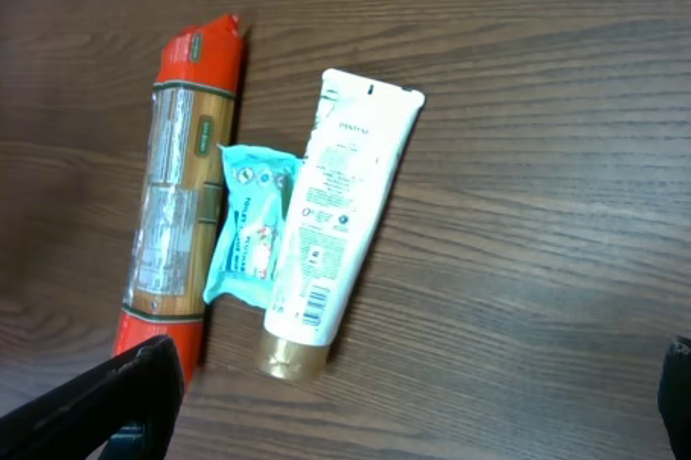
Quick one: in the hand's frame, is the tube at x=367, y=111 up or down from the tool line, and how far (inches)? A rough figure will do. The TCP, moving up or down in the tool frame to center on the tube at x=367, y=111, needs to go 1 in down.
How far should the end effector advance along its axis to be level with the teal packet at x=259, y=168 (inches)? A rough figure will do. Estimated 11 in.
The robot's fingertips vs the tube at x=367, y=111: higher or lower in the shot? The robot's fingertips are lower in the shot.
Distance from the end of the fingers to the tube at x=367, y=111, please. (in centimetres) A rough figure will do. The fingertips are 27 cm from the tube at x=367, y=111.
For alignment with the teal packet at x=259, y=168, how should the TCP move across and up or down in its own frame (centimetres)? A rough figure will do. The in-plane displacement from the gripper axis to the teal packet at x=259, y=168 amounts to 12 cm left and 7 cm down.
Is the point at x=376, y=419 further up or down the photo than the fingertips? In the photo, the point at x=376, y=419 appears further down.
